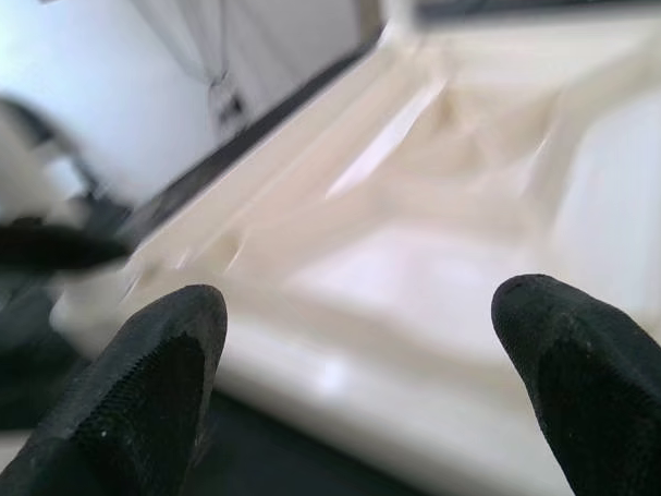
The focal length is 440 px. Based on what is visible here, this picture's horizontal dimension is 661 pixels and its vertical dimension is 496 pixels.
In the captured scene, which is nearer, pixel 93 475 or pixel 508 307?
pixel 93 475

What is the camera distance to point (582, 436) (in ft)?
0.230

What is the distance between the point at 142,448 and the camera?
63 mm

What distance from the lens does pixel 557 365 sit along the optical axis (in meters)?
0.076

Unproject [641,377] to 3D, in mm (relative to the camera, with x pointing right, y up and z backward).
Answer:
(43, -18, -61)

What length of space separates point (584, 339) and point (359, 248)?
0.203 metres

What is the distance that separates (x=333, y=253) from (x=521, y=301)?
18.4 centimetres

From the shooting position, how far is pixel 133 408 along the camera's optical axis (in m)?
0.062

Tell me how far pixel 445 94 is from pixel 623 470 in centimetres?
35.2

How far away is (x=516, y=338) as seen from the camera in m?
0.091

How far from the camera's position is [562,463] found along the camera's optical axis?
0.250 ft

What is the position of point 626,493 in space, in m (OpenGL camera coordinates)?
(0.041, -0.034, -0.063)

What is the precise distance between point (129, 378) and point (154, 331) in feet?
0.038

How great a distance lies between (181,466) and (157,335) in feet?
0.074

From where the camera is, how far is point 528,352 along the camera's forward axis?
86mm

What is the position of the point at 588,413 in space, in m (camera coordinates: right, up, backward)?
(0.040, -0.026, -0.069)

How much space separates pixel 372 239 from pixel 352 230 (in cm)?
1.5

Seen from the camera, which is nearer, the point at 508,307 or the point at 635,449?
the point at 635,449

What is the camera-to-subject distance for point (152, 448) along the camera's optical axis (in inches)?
2.58

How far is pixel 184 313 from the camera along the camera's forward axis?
0.081m
